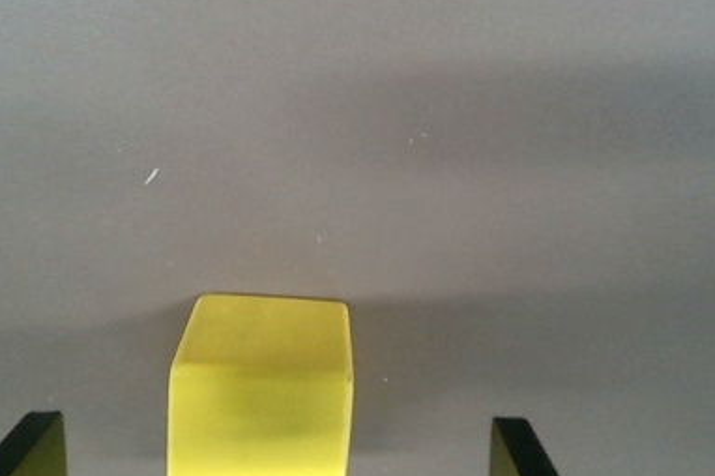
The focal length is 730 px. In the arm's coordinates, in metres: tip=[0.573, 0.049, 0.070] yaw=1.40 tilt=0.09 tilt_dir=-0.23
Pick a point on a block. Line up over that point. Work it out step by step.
Block: at (262, 415)
Spot straight below the gripper: (292, 361)
Gap right in the image ≈ -0.008 m
Gap up in the image ≈ -0.013 m
Image right, in the arm's axes = (cos(yaw), sin(yaw)) = (cos(1.40), sin(1.40)) = (0.170, 0.985)
Image up, in the arm's axes = (-sin(yaw), cos(yaw)) = (-0.985, 0.170)
Move = gap right * image right + gap up * image up = -0.008 * (0.170, 0.985) + (-0.013) * (-0.985, 0.170) = (0.011, -0.010) m
Target = tip + move = (0.573, 0.049) + (0.011, -0.010) = (0.584, 0.039) m
Distance to move = sqrt(0.011^2 + (-0.010)^2) = 0.015 m
Lined up before the move (within 0.02 m)? 0.015 < 0.02, so yes
